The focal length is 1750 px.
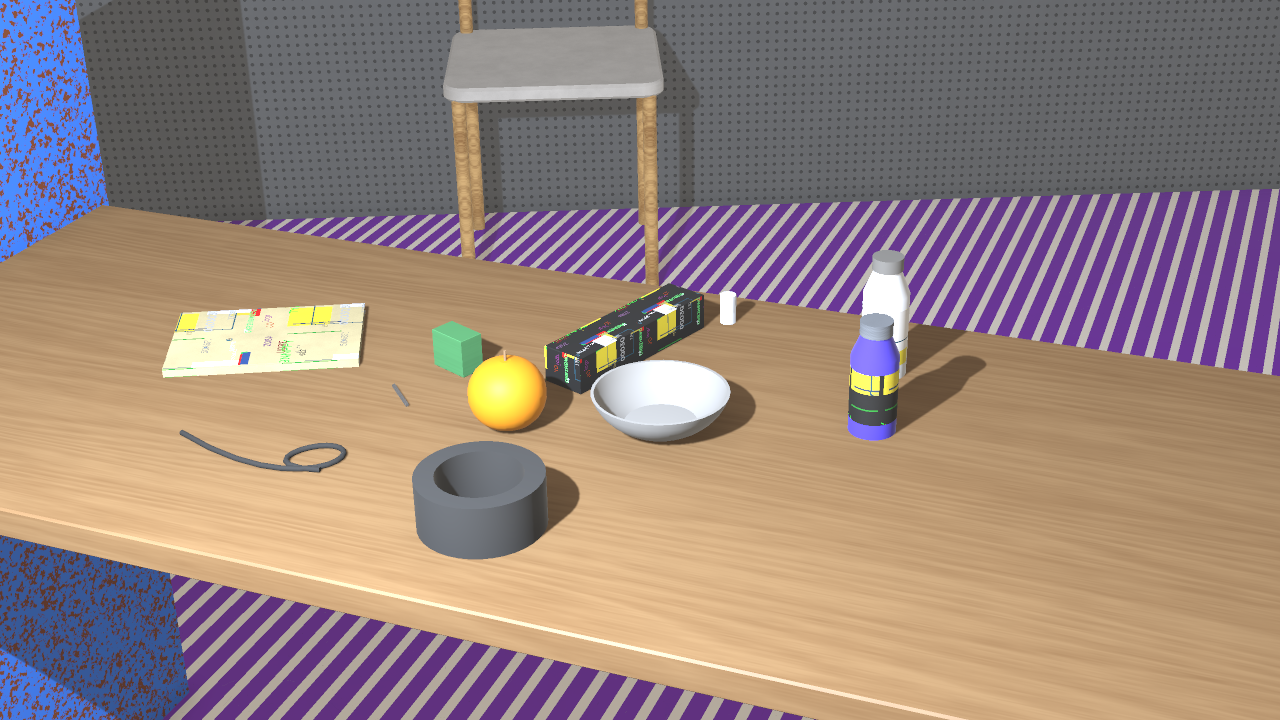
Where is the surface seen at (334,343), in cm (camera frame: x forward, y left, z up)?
(176.9, 30.9, 1.7)

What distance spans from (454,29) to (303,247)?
197.5 cm

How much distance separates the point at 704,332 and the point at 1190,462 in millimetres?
503

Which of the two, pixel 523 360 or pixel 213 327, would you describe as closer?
pixel 523 360

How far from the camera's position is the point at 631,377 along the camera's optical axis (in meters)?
1.66

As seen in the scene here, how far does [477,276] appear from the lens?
1934 mm

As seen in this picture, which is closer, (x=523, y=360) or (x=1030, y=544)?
(x=1030, y=544)

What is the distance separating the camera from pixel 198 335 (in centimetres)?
179.1

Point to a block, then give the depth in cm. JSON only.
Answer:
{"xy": [457, 348], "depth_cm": 170.6}

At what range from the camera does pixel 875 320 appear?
156.2cm

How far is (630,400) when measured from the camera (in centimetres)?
164.9

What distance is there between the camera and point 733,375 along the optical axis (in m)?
1.71

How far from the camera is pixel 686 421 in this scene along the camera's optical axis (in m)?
1.56

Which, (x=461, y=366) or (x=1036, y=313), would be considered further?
(x=1036, y=313)

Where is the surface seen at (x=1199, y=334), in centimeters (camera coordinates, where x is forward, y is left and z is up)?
(346.0, -110.5, 5.0)

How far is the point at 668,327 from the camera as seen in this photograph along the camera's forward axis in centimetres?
175.9

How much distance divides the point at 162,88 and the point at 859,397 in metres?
2.75

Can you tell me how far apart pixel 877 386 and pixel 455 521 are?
1.334 ft

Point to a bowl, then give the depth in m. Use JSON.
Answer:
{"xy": [660, 398], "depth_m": 1.656}
